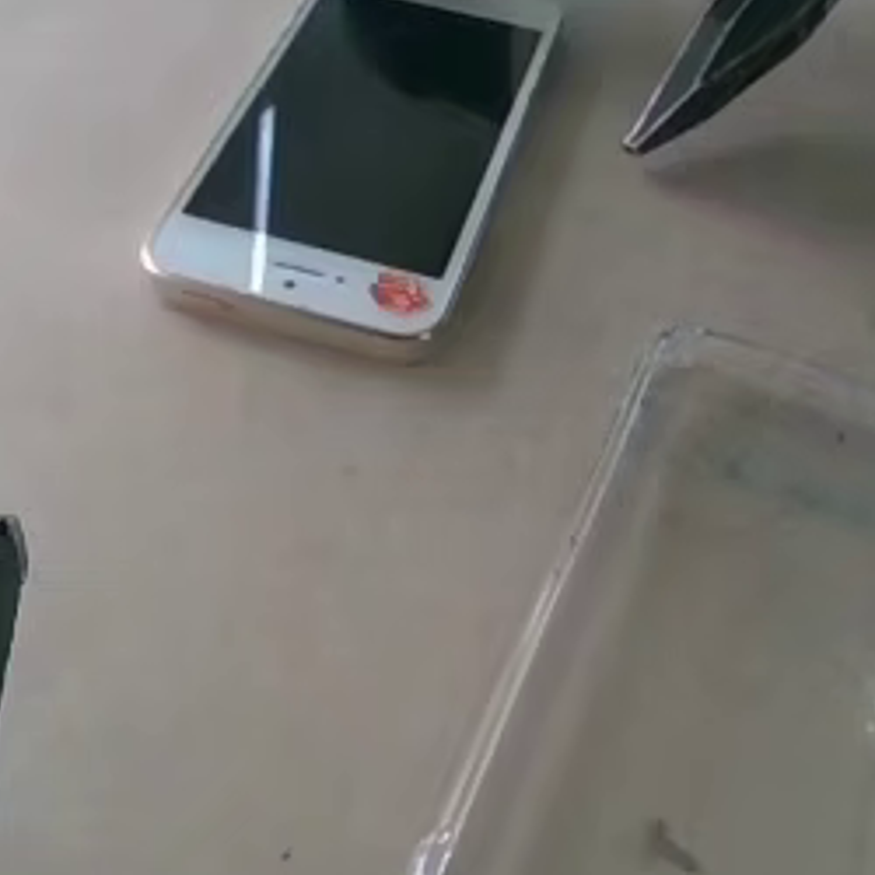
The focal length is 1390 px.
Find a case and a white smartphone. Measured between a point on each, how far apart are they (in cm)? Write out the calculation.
Case: pixel (670, 855), depth ≈ 18.1 cm
White smartphone: pixel (327, 218), depth ≈ 25.5 cm
Difference in the image plane ≈ 10.9 cm
Depth difference = 25.5 - 18.1 = 7.4 cm
Straight-line distance = sqrt(difference in the image plane^2 + depth difference^2) = sqrt(10.9^2 + 7.4^2) = 13.2 cm
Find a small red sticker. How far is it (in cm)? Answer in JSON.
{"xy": [397, 288], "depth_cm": 24.5}
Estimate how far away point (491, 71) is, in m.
0.287
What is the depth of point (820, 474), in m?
0.228
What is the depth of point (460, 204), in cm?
26.1
